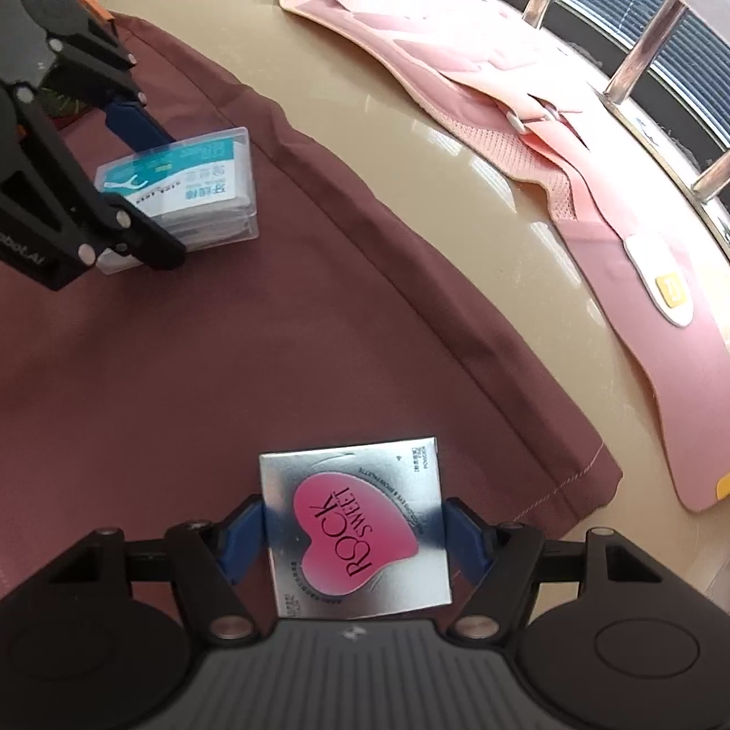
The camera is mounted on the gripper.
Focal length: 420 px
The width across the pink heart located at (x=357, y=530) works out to 31 mm.
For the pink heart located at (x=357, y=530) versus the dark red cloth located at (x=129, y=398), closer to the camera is the pink heart.
